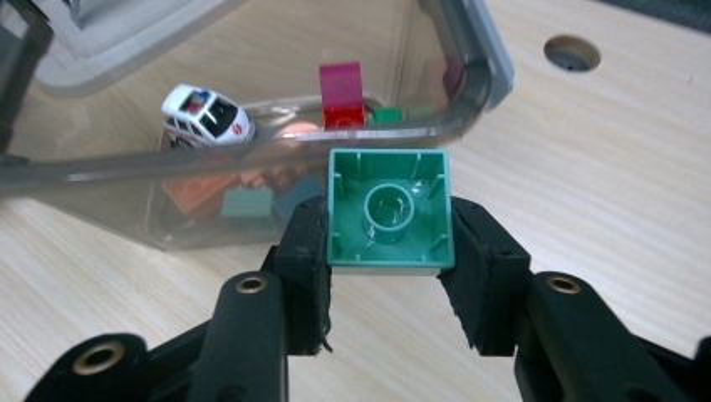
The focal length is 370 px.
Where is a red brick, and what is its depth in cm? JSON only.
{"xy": [342, 92], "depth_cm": 28.1}
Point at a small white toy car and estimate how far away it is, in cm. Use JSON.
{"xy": [207, 114], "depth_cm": 26.3}
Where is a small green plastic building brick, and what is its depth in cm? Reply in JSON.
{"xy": [389, 208], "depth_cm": 10.9}
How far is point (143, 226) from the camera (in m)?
0.203
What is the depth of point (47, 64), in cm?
21.7
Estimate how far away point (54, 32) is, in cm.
21.3
